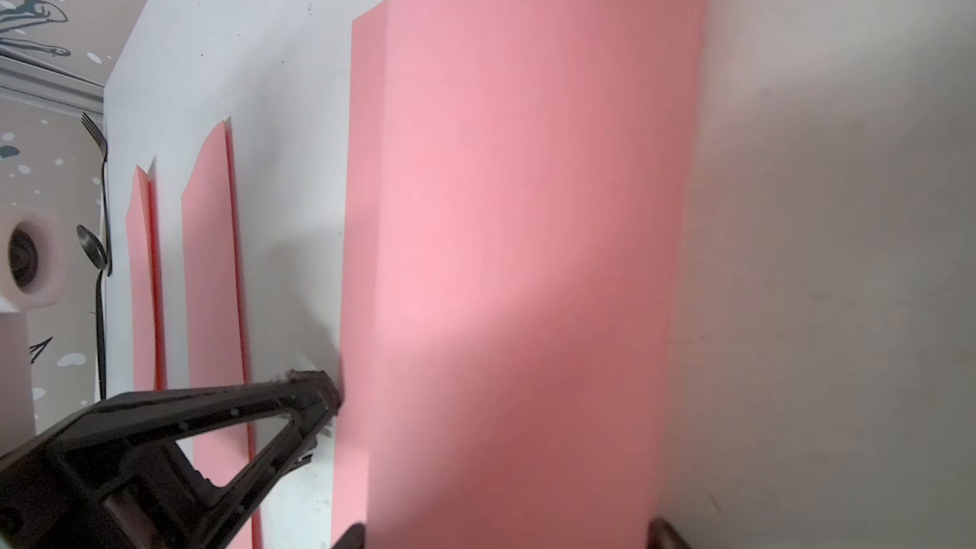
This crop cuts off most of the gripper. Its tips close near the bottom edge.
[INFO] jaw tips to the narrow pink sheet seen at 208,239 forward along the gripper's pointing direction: 20.7cm
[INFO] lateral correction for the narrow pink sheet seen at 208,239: Left by 20.0cm
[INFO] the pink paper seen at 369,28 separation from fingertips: 17.8cm
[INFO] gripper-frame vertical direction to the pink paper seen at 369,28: Up
